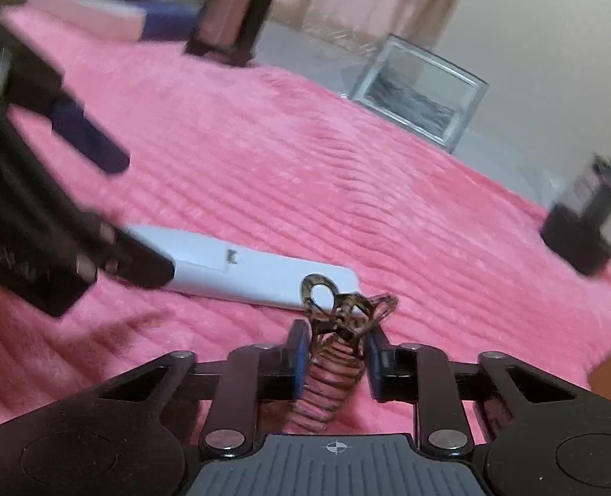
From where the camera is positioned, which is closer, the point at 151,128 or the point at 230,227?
the point at 230,227

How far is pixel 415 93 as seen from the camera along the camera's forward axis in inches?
25.11

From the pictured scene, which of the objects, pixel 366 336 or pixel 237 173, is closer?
pixel 366 336

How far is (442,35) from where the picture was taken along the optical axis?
1021mm

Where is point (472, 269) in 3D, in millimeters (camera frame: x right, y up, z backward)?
(141, -18, -299)

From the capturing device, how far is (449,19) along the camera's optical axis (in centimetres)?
98.8

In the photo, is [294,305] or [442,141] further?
[442,141]

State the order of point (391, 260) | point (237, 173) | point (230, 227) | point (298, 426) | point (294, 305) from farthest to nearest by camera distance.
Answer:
point (237, 173) > point (391, 260) > point (230, 227) > point (294, 305) > point (298, 426)

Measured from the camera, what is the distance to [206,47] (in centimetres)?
55.4

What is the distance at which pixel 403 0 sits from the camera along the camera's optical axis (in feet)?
5.26

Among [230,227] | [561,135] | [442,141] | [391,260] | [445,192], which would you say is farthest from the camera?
[561,135]

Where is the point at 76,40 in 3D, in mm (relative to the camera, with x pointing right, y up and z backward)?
(-361, 313, -443)

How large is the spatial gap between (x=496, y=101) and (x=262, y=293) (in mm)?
1178

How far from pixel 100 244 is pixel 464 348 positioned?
206 mm

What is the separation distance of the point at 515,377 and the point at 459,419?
0.081 ft

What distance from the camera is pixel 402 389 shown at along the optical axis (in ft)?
0.32

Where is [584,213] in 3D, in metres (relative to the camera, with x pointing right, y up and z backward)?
(0.381, 0.046, -0.419)

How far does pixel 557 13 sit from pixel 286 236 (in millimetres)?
1241

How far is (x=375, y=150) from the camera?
0.42m

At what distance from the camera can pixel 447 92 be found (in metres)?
0.63

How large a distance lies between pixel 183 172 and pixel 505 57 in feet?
3.77

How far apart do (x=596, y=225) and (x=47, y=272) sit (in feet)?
1.87

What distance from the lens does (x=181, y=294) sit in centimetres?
18.2
